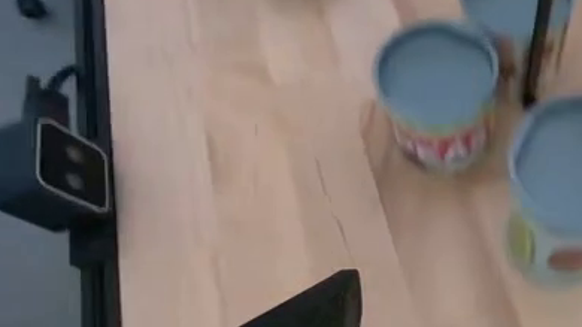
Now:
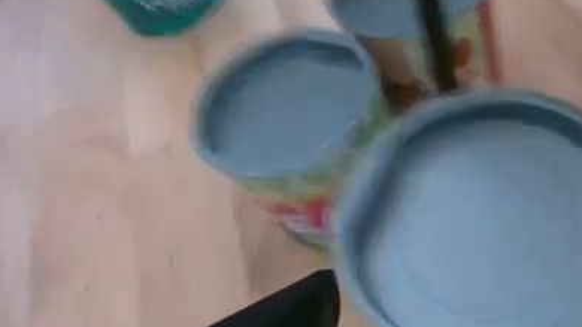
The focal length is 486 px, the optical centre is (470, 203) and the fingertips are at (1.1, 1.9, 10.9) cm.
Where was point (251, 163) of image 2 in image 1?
[412, 108]
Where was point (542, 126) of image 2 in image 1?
out of view
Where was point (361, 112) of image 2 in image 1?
[489, 87]
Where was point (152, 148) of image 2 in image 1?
[292, 80]
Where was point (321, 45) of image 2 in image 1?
[461, 34]
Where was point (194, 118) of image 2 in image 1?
[374, 70]
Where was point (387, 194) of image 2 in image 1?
[528, 146]
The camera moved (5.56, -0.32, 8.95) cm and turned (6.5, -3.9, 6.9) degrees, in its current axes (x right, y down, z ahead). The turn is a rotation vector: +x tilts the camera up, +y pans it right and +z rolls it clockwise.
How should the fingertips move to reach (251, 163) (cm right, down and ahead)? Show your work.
In image 1: (412, 108)
Lens distortion: small
Without the rotation = (412, 108) rotated by (-6.5, 3.9, -6.9) degrees = (438, 170)
Parallax in x = 438 - 251 = 187 px
Pixels from centre = 438 - 470 = -32 px
Depth = (focal length · move right - pixels from centre · move ahead) / parallax = (486 · 5.56 - (-32) · 8.95) / 187 = (2702.16 - (-286.4)) / 187 = 2988.56 / 187 = 16.0 cm
Right of the camera = (x - centre x) · depth / focal length = (251 - 470) · 16.0 / 486 = -7.2 cm
Down from the camera = (y - centre y) · depth / focal length = (163 - 203) · 16.0 / 486 = -1.3 cm
From the fingertips = (right, down, depth) - fingertips = (-7.2, -1.3, 16.0) - (1.1, 1.9, 10.9) = (-8.3, -3.2, 5.1) cm
Would closing now pinch that exact spot? no
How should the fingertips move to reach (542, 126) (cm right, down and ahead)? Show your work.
In image 1: out of view, so can't triangulate
Depth ≈ 11.3 cm
Right of the camera = (x - centre x) · depth / focal length = (542 - 470) · 11.3 / 486 = 1.7 cm
Down from the camera = (y - centre y) · depth / focal length = (126 - 203) · 11.3 / 486 = -1.8 cm
From the fingertips = (right, down, depth) - fingertips = (1.7, -1.8, 11.3) - (1.1, 1.9, 10.9) = (0.6, -3.7, 0.4) cm
Would closing now pinch that exact spot? no
